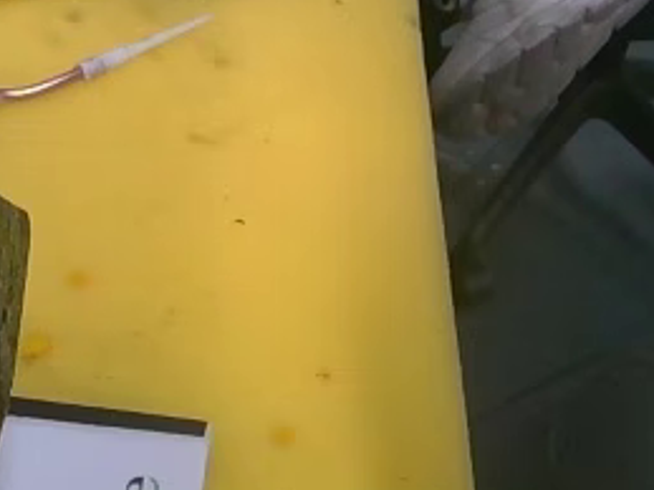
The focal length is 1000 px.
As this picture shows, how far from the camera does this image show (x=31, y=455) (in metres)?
0.173

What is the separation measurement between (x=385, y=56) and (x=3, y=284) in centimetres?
18.4

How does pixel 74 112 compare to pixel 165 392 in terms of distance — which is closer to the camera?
pixel 165 392

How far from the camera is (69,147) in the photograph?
0.760 ft

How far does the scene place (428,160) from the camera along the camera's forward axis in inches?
9.47

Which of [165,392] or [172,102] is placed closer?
[165,392]

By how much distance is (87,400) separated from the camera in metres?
0.191

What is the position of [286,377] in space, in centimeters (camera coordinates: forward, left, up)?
(20.0, 0.8, -2.6)

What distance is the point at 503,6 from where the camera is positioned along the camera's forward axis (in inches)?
30.12

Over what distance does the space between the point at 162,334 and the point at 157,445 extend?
0.102 feet

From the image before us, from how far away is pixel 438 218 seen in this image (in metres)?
0.230

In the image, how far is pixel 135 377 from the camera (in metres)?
0.196

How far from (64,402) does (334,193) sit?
78mm

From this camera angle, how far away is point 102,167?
9.01 inches

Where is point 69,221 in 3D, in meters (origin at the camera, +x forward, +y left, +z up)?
(0.218, 0.057, 0.005)

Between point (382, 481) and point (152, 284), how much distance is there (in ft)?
0.203

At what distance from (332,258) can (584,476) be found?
0.194 meters

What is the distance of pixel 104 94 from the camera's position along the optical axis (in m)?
0.245

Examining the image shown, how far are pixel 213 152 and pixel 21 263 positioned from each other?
13.8 centimetres

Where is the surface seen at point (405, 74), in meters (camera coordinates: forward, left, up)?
(0.259, -0.020, 0.044)
